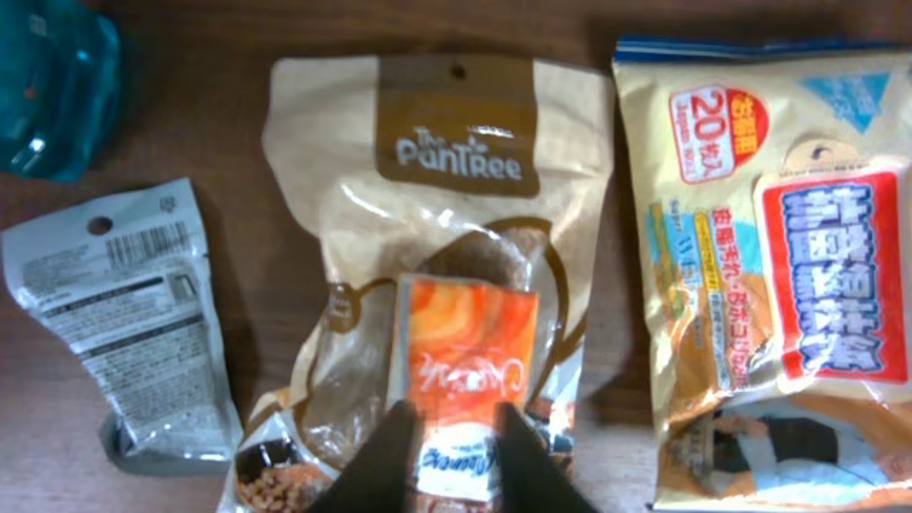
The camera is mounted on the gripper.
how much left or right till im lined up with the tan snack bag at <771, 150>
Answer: right: 13.0 cm
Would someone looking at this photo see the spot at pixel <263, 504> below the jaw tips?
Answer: yes
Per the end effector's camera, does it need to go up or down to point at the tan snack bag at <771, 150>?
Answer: up
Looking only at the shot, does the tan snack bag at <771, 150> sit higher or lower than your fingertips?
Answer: higher
